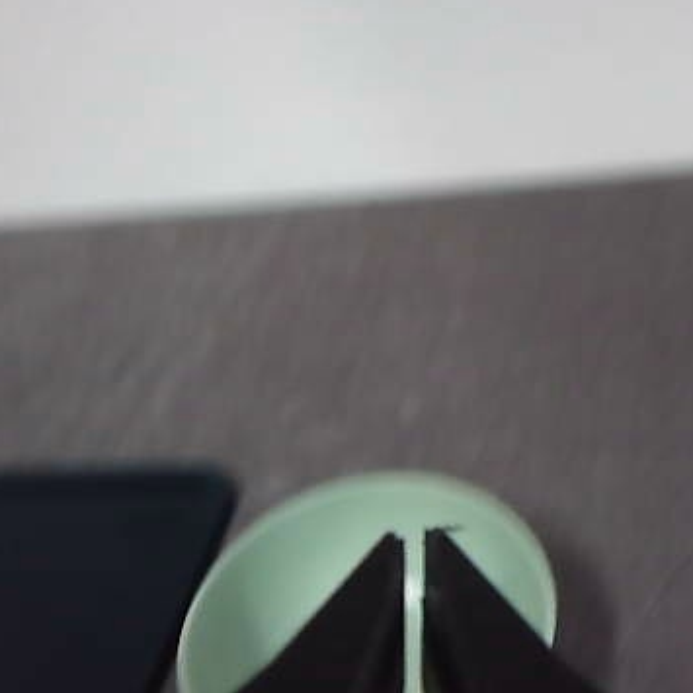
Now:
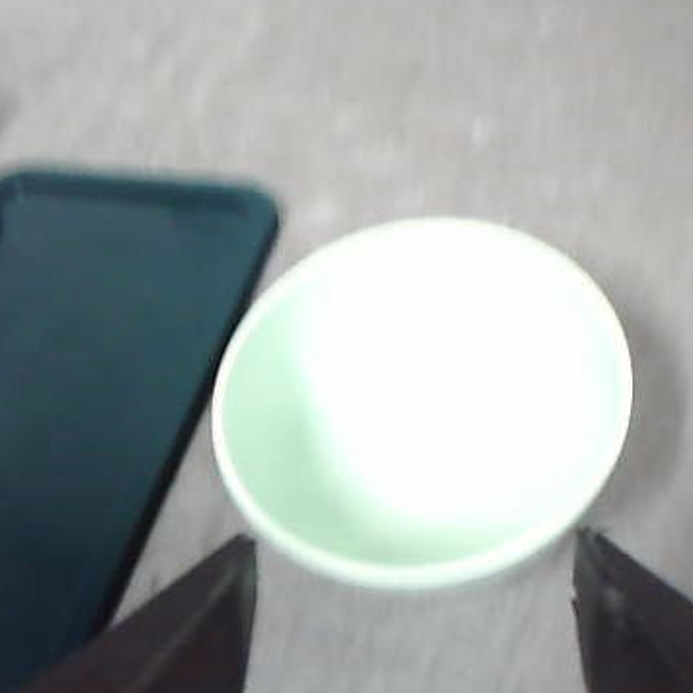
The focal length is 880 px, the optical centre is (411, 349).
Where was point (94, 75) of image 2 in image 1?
[65, 391]
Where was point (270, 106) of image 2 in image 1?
[224, 404]
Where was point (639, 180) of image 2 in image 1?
[548, 438]
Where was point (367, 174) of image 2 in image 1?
[313, 452]
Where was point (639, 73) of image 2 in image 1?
[537, 354]
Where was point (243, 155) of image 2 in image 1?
[200, 446]
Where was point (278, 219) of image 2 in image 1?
[233, 497]
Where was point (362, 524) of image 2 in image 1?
out of view
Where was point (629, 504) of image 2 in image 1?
out of view
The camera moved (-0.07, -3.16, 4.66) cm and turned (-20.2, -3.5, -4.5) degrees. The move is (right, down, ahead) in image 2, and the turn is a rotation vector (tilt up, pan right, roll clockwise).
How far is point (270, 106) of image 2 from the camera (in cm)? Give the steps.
In image 1: (224, 404)
Lens distortion: small
With the camera's turn undone = (224, 404) rotated by (20.2, 3.5, 4.5) degrees = (282, 74)
Disparity in y = 74 - 106 = -32 px
Pixels from centre = 74 - 349 = -275 px
Depth = (focal length · move down - pixels from centre · move ahead) / disparity = (880 · (-3.16) - (-275) · 4.66) / (-32) = (-2780.8 - (-1281.5)) / (-32) = -1499.3 / (-32) = 46.9 cm
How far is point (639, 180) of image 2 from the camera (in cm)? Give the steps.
In image 1: (548, 438)
Lens distortion: small
With the camera's turn undone = (548, 438) rotated by (20.2, 3.5, 4.5) degrees = (613, 135)
Disparity in y = 135 - 180 = -45 px
Pixels from centre = 135 - 349 = -214 px
Depth = (focal length · move down - pixels from centre · move ahead) / disparity = (880 · (-3.16) - (-214) · 4.66) / (-45) = (-2780.8 - (-997.24)) / (-45) = -1783.56 / (-45) = 39.6 cm
